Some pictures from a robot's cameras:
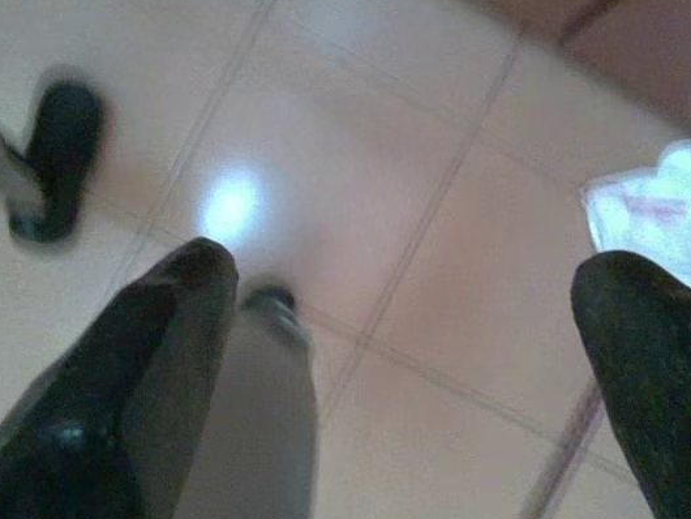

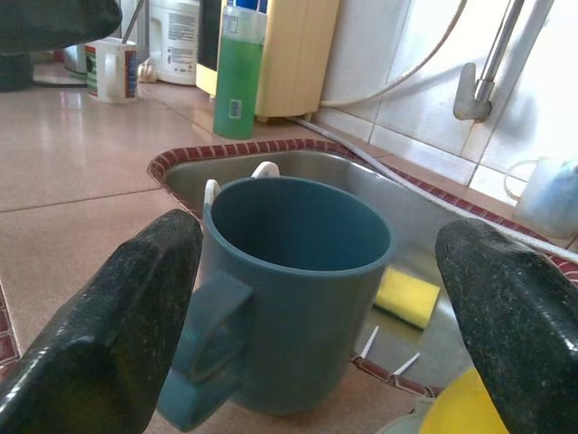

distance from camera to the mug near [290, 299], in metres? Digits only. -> 0.127
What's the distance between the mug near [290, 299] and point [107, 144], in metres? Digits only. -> 0.399
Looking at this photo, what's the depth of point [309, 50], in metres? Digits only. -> 0.616
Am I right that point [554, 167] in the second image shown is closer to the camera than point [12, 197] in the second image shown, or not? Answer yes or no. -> No
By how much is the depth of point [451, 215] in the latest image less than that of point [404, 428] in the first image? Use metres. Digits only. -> 0.167
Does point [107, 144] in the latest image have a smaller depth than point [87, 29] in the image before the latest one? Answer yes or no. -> Yes
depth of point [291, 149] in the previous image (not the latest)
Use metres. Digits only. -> 0.615
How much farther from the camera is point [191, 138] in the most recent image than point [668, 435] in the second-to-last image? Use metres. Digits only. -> 0.443
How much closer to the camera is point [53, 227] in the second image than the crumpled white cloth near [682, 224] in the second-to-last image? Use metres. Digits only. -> 0.342
